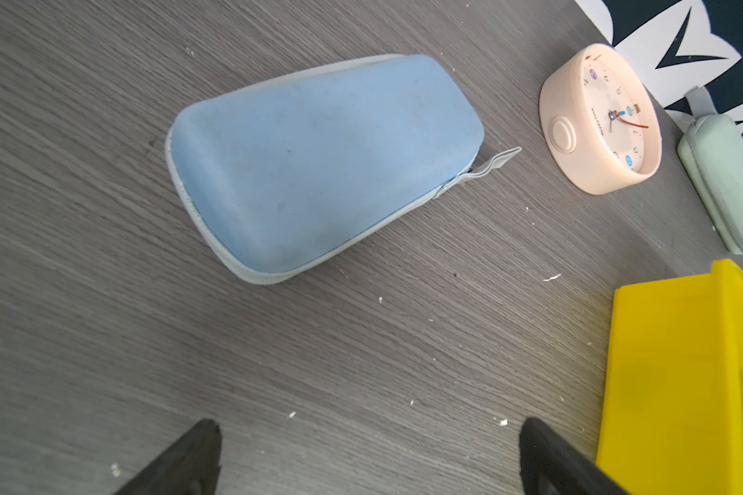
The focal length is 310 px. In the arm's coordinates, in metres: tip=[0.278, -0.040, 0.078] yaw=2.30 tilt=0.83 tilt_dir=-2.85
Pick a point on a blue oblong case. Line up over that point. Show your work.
Blue oblong case: at (319, 163)
Going straight down, the gripper lands at: (300, 413)
Error right in the image ≈ -0.008 m (as if seen from straight overhead; perspective puts the point's pixel right of the landing spot)
Error up in the image ≈ 0.100 m
Image right, in the arm's axes = (cos(yaw), sin(yaw)) = (cos(2.30), sin(2.30)) = (-0.666, 0.746)
Image up, in the arm's axes = (-sin(yaw), cos(yaw)) = (-0.746, -0.666)
Move = error right · image right + error up · image up = -0.008 · (-0.666, 0.746) + 0.100 · (-0.746, -0.666) = (-0.069, -0.073) m
Target = tip + move = (0.278, -0.040) + (-0.069, -0.073) = (0.209, -0.113) m
Length of the move = √((-0.069)² + (-0.073)²) = 0.100 m
Lined up to begin with (within 0.02 m)? 0.100 ≥ 0.02, so no
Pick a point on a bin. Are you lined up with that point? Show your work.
Bin: at (680, 380)
Going straight down, the gripper lands at: (300, 413)
Error right in the image ≈ 0.241 m
Error up in the image ≈ 0.010 m
Image right, in the arm's axes = (cos(yaw), sin(yaw)) = (cos(2.30), sin(2.30)) = (-0.666, 0.746)
Image up, in the arm's axes = (-sin(yaw), cos(yaw)) = (-0.746, -0.666)
Move = error right · image right + error up · image up = 0.241 · (-0.666, 0.746) + 0.010 · (-0.746, -0.666) = (-0.168, 0.173) m
Target = tip + move = (0.278, -0.040) + (-0.168, 0.173) = (0.110, 0.133) m
Length of the move = √((-0.168)² + 0.173²) = 0.241 m
Lined up (within 0.02 m)? 0.241 ≥ 0.02, so no
